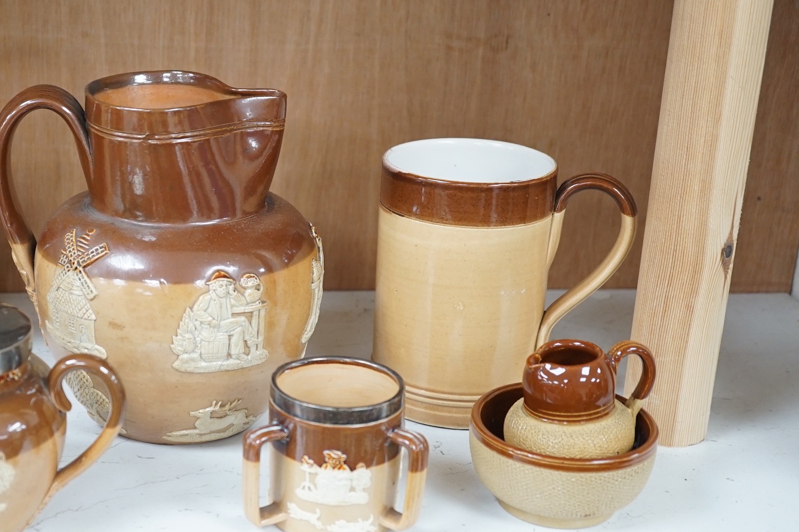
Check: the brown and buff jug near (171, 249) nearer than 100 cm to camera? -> yes
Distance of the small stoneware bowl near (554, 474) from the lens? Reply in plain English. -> The small stoneware bowl near (554, 474) lies at roughly 75.6 cm from the camera.
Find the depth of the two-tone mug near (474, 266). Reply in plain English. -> The range from the camera to the two-tone mug near (474, 266) is 83.2 cm.
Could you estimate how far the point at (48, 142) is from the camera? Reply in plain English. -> Looking through the camera, the point at (48, 142) is about 99.1 cm away.
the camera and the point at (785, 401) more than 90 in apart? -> no
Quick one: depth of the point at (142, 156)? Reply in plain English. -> In this image, the depth of the point at (142, 156) is roughly 79.3 cm.
